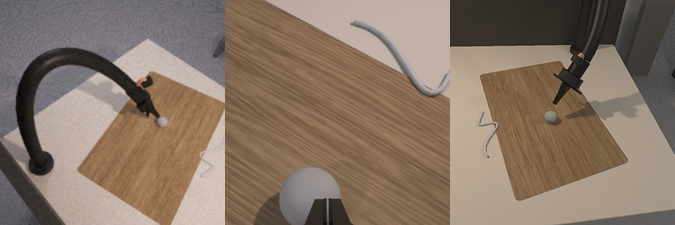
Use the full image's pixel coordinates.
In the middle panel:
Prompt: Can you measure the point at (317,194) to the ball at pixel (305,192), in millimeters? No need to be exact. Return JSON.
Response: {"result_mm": 8}

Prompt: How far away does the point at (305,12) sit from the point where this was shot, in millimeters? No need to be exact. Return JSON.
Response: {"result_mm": 371}

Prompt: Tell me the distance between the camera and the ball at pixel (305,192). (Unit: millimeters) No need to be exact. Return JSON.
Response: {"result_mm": 184}

